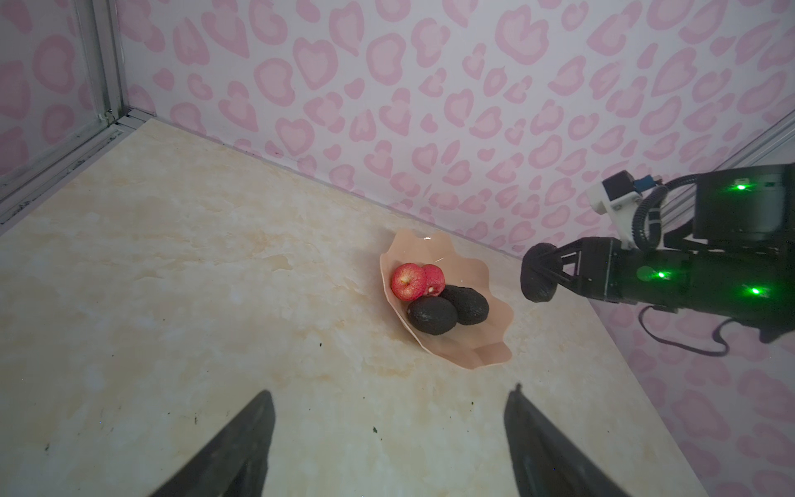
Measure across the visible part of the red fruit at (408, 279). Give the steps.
True span ≈ 5.4 cm
Edges: (408, 263), (408, 300)
Span in the image = 300 - 263 = 37 px
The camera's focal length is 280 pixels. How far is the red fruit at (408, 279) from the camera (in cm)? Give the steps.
Depth = focal length × true span / span in the image = 280 × 5.4 / 37 = 40.9 cm
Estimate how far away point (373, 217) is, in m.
0.589
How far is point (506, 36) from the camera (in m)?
0.465
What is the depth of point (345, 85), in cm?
50.0
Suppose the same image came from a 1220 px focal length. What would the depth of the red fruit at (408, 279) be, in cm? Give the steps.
Depth = focal length × true span / span in the image = 1220 × 5.4 / 37 = 178.1 cm
